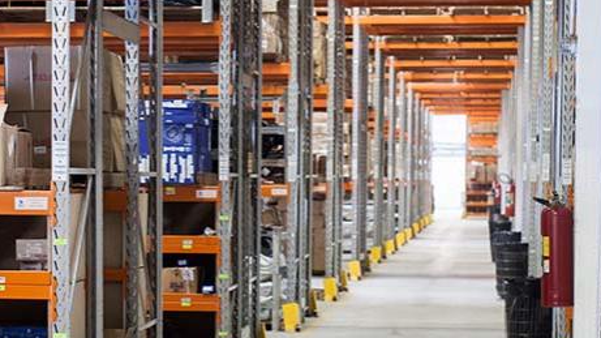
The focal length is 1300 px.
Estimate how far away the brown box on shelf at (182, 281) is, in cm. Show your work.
Endpoints: (162, 280), (198, 280)
Physical span ~ 31.3 cm
Apparent span = 198 - 162 = 36 px
Depth = focal length * physical span / apparent span = 1300 * 31.3 / 36 = 1130.3 cm
